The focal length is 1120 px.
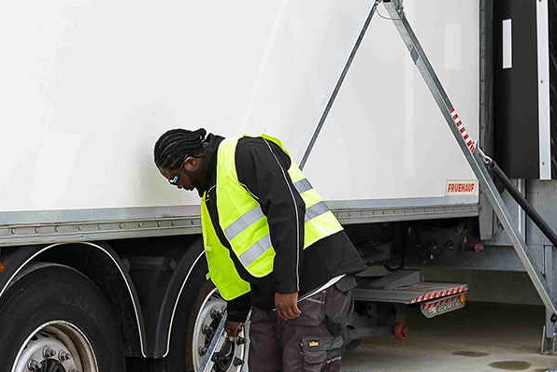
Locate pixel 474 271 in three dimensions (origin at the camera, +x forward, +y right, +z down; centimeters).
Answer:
(1162, 205, 89)

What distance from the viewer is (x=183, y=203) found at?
505 cm

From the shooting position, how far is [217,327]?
218 inches

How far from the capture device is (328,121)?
5970mm

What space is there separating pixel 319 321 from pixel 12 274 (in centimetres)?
123

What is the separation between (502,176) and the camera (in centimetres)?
723

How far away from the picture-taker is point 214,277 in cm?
493

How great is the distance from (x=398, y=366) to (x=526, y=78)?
7.36 ft

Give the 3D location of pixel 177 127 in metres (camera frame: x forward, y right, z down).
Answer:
(4.95, -0.44, -0.25)

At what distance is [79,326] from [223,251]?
0.68m

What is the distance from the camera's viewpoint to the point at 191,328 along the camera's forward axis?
5359 millimetres

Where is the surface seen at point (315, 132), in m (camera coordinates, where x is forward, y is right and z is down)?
(5.51, 0.18, -0.26)

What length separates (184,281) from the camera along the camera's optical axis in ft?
17.3

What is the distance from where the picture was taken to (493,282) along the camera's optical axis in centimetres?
1138

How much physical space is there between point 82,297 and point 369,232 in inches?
122

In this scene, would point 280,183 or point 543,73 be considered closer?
point 280,183

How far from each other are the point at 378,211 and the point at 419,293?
123 cm

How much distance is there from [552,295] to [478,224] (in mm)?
788

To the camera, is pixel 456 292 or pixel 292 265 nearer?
pixel 292 265

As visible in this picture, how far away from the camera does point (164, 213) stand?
4.93 meters
